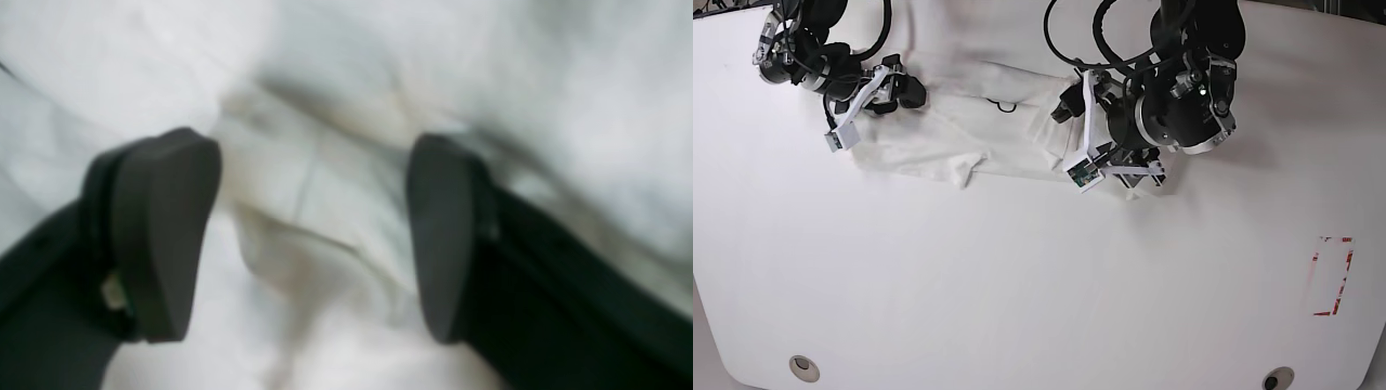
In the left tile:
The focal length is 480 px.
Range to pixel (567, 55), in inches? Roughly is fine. 4 inches
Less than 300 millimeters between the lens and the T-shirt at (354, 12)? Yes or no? yes
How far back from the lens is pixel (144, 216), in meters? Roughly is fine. 0.08 meters
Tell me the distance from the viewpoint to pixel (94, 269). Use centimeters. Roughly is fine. 8 centimeters
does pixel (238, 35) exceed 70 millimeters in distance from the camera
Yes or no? yes
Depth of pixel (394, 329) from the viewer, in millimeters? 120 millimeters
